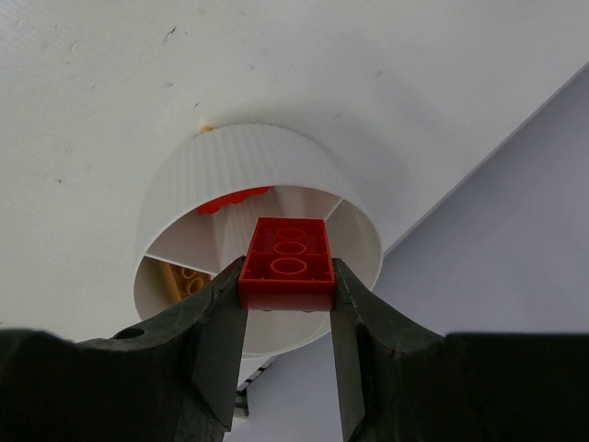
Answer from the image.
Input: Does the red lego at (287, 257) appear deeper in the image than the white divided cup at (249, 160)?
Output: No.
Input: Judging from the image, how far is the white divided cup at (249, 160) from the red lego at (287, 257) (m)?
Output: 0.069 meters.
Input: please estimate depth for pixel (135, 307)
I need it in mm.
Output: 193 millimeters.
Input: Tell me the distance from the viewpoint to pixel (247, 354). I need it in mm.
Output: 209 millimeters.
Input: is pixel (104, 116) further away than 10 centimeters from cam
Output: Yes.
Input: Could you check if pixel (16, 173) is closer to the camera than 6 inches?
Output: No.
